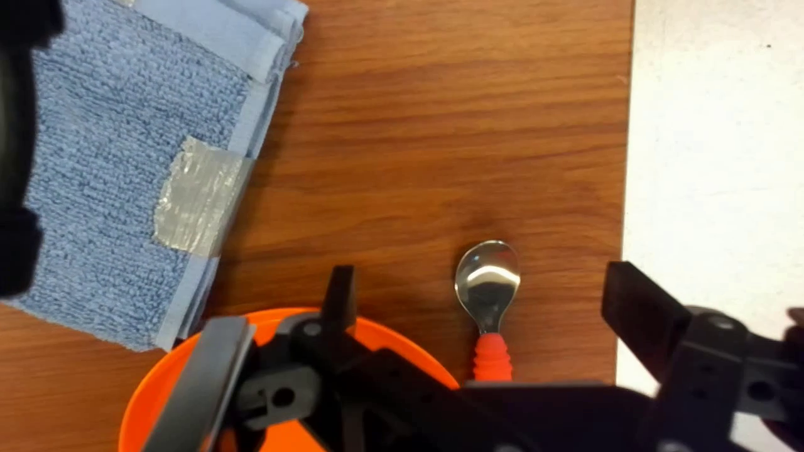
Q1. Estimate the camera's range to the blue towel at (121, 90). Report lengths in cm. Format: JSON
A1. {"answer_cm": 18.1}

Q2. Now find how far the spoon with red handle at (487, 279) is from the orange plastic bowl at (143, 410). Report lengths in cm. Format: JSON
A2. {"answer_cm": 18.5}

